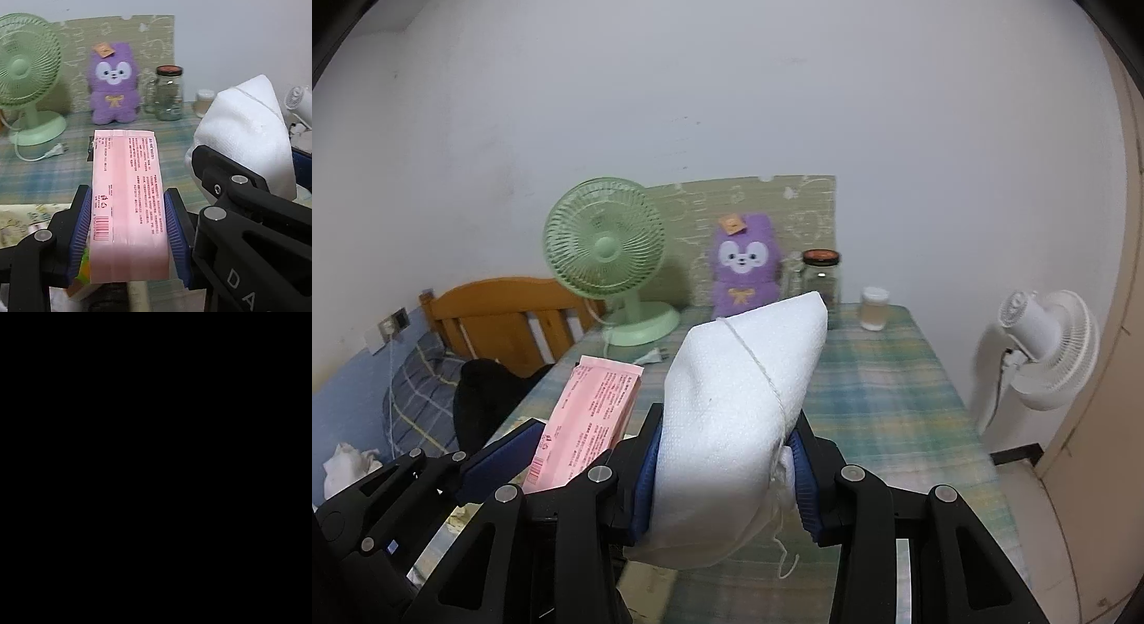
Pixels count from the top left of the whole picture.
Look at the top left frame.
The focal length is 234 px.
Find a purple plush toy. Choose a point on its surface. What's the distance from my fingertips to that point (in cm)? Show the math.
Where the fingertips would meet: at (125, 193), depth: about 13.1 cm
Purple plush toy: at (113, 87), depth: about 59.2 cm
Forward = object depth - fingertip depth = 59.2 - 13.1 = 46.1 cm
Right of the fingertips: about -3.2 cm
Down from the fingertips: about -15.0 cm
Distance = sqrt(forward^2 + right^2 + down^2) = sqrt(46.1^2 + (-3.2)^2 + (-15.0)^2) = 48.6 cm
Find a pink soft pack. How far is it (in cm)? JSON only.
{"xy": [128, 193], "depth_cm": 12.0}
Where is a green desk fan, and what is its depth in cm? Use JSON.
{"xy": [17, 79], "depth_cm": 43.8}
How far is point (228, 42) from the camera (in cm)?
65.4
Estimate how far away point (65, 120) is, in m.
0.655
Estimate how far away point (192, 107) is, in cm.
69.9
